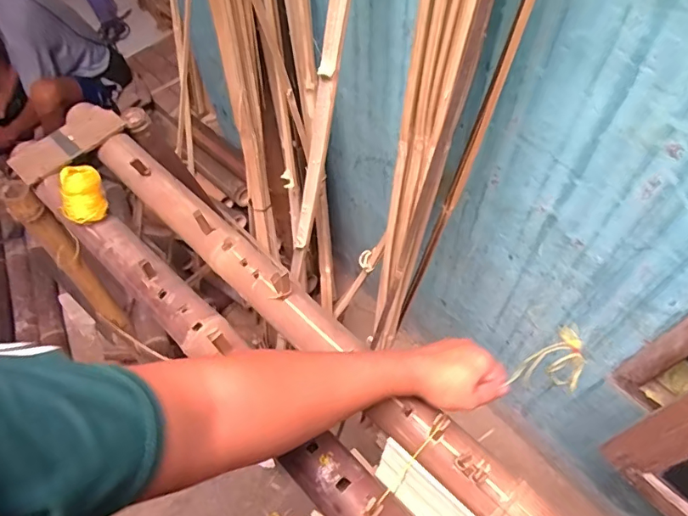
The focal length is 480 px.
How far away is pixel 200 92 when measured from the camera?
2153 millimetres

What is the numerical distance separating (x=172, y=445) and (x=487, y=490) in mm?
364

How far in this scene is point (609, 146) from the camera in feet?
1.941

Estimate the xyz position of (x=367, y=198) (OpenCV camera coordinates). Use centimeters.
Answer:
(5.9, -15.2, 122.3)

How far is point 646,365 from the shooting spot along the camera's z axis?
783 mm

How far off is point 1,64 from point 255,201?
5.465ft

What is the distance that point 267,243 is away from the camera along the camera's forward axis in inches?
46.75

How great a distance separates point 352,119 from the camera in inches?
40.91

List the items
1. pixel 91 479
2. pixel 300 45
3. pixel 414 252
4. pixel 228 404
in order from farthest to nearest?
pixel 300 45 > pixel 414 252 > pixel 228 404 > pixel 91 479

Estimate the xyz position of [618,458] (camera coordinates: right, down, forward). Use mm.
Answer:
(416, 304, 731)

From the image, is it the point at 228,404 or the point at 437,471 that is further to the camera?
the point at 437,471

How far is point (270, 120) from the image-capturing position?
113.8 centimetres

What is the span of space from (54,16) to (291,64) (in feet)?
3.901

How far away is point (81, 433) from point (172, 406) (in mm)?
79

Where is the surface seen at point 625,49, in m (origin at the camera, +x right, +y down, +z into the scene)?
(0.298, -0.221, 0.511)

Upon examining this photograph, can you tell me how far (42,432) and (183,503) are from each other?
4.127 feet

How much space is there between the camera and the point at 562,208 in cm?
71.3

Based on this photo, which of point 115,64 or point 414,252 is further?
point 115,64

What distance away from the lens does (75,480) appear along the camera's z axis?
26.1 centimetres

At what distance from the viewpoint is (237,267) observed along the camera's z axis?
722 millimetres

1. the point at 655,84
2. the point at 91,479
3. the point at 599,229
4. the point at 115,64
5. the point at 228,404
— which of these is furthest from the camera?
the point at 115,64

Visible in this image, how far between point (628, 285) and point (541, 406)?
0.574 m

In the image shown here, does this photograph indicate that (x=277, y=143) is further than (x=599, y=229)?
Yes
